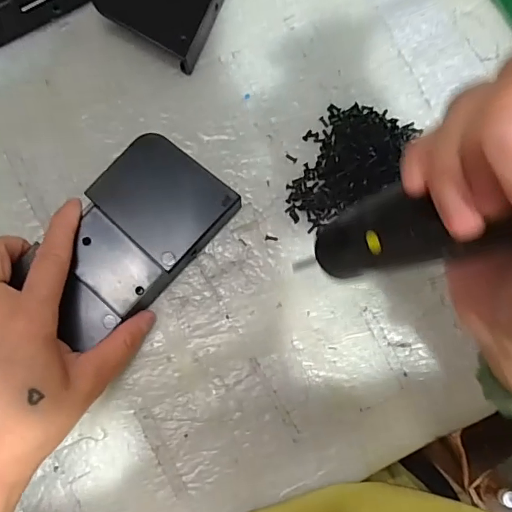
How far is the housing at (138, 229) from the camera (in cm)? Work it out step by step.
Edges: (210, 171), (57, 334)
Actual span ≈ 13.4 cm
Apparent span = √((210 − 57)² + (334 − 171)²) = 224 px
Focal length ≈ 470 px
Depth = focal length × actual span / apparent span = 470 × 13.4 / 224 = 28.1 cm
